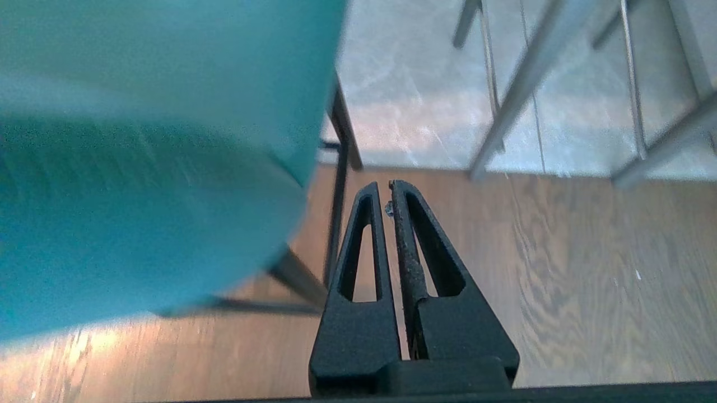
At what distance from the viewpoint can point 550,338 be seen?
2.472 feet

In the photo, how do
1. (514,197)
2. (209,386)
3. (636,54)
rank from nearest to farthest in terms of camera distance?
(209,386), (514,197), (636,54)

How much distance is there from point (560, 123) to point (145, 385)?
1.151m

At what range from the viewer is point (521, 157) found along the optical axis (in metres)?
0.905

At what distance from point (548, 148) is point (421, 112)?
33.4 cm

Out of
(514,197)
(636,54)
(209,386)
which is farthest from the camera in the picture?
(636,54)

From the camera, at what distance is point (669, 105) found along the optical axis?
0.948m

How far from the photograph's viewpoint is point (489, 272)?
807 mm

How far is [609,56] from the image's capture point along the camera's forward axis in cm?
101.4

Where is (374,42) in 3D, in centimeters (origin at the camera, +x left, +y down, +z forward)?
(-4.4, -46.6, 105.2)

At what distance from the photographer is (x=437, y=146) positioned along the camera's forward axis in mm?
922

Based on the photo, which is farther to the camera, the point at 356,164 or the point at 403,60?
the point at 403,60

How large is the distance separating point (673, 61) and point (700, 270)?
596 mm

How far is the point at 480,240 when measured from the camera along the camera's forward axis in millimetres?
834

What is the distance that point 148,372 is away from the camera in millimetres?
752

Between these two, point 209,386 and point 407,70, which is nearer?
point 209,386

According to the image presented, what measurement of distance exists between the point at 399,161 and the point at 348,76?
30.1cm

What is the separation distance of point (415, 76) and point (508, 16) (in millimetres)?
363

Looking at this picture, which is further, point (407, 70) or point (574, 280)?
point (407, 70)

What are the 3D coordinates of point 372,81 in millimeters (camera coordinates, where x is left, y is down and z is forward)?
(-35, -334, 1002)

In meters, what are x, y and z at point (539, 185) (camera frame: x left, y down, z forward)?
(-0.439, -0.041, 0.877)

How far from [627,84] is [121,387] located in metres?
1.436

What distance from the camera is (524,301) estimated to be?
782 millimetres
